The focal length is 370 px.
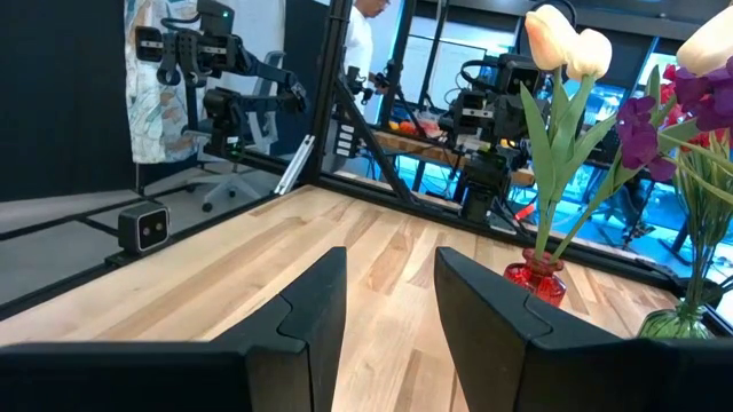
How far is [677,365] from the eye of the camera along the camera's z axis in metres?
0.04

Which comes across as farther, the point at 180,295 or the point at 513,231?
the point at 513,231

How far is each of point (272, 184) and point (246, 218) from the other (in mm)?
188

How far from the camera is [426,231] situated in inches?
26.04

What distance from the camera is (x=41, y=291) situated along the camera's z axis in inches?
13.30

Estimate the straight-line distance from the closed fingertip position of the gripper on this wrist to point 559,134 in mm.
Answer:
252

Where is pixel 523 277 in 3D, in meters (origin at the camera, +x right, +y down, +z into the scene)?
(0.139, 0.065, 0.322)

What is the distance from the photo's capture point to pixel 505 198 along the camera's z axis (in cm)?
73.6

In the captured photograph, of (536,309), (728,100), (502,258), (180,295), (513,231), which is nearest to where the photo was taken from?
(536,309)

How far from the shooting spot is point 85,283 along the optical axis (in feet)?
1.19

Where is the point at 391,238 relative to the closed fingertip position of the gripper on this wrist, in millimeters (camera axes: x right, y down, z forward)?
(33, 40, 494)

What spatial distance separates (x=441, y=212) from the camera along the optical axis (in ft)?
2.45

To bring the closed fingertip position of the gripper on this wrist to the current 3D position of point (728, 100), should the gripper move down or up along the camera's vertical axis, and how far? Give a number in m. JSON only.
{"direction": "up", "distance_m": 0.080}

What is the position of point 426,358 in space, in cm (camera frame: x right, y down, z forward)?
(5.9, 14.9, 35.2)

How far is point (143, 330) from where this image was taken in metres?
0.32

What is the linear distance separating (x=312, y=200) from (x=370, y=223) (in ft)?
0.43

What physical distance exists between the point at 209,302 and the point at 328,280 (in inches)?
13.15

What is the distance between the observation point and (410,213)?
2.454ft

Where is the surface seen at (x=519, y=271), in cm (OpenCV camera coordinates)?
(13.7, 6.1, 32.7)

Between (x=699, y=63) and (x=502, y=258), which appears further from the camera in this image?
(x=502, y=258)

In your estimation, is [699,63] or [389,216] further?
[389,216]

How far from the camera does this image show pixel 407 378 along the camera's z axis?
324mm

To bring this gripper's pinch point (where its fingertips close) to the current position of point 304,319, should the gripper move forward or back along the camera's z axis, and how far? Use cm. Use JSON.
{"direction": "back", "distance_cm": 4.5}

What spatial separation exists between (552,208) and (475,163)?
16.41 inches

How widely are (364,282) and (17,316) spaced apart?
0.33 meters

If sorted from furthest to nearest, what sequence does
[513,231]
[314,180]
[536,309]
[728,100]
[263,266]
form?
1. [314,180]
2. [513,231]
3. [263,266]
4. [728,100]
5. [536,309]

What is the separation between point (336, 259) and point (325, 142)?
724 mm
